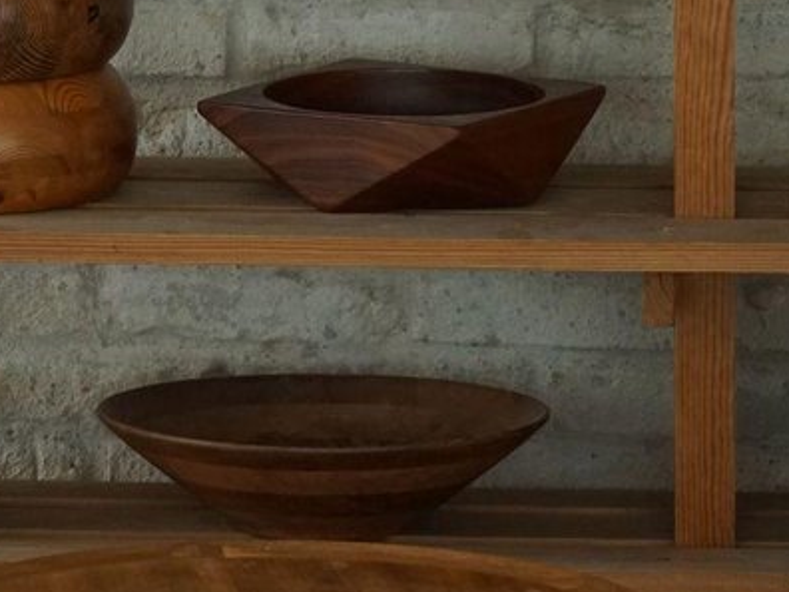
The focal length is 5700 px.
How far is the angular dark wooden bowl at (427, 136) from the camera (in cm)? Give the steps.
Endpoints: (198, 111), (598, 111)
Real size ~ 35.7 cm
Apparent size = 598 - 198 = 400 px
Distance = focal length * real size / apparent size = 5700 * 35.7 / 400 = 508.7 cm
